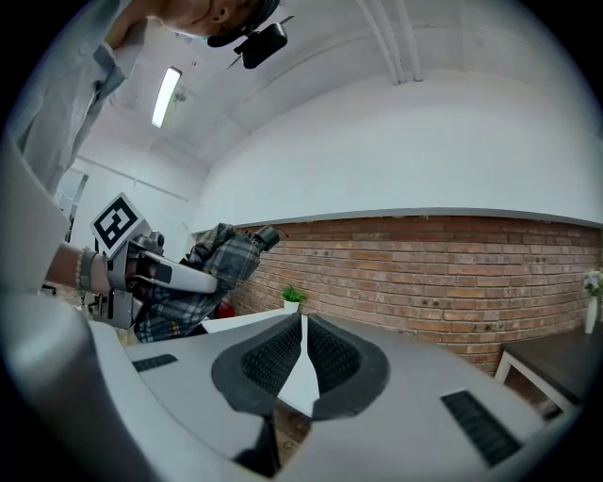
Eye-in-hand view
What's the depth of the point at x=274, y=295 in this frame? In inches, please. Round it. 48 inches
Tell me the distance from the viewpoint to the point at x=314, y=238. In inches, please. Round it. 43 inches
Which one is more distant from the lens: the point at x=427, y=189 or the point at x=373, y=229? the point at x=373, y=229
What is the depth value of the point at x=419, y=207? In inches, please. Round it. 24 inches
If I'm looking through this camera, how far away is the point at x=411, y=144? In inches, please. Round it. 26 inches
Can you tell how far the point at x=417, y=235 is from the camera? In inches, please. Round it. 28 inches
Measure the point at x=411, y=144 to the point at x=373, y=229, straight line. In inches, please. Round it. 24 inches
